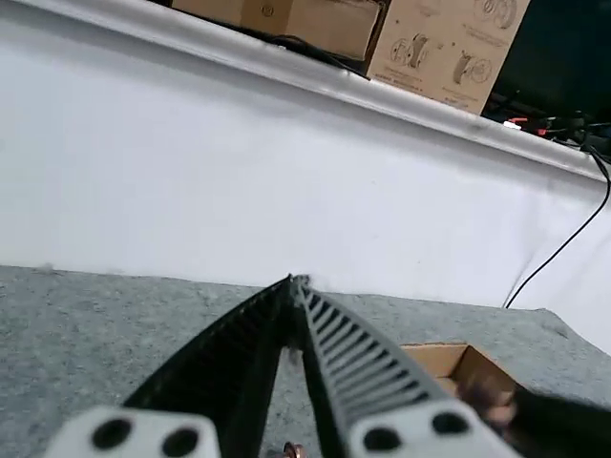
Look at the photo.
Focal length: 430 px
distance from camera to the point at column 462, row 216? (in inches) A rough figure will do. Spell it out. Twenty-four inches
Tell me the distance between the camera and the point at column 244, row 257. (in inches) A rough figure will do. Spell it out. Twenty inches
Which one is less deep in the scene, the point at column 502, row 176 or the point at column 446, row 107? The point at column 446, row 107
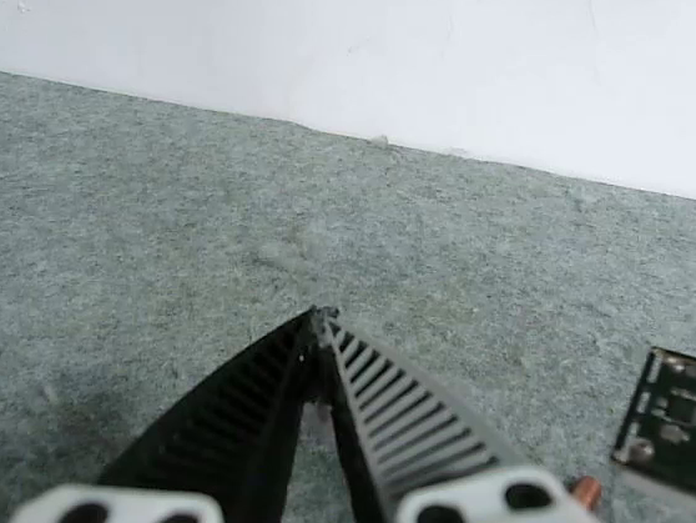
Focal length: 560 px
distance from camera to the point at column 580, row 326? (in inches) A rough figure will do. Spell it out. Twelve inches
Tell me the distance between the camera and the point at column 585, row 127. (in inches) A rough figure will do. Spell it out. Seventeen inches
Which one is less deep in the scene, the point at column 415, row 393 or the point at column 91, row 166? The point at column 415, row 393
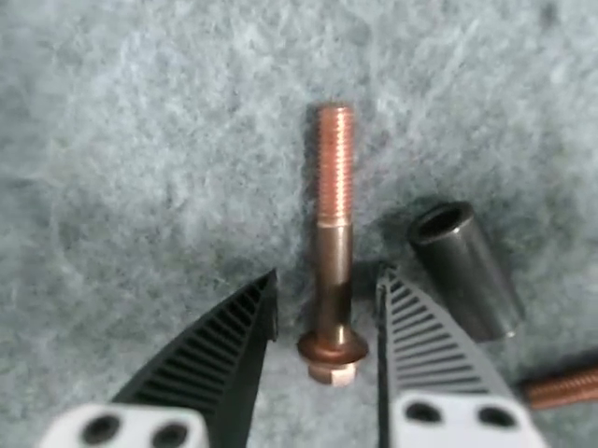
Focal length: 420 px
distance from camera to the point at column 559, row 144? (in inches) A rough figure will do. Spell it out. Four inches
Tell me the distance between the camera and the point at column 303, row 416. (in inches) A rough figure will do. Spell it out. Five inches
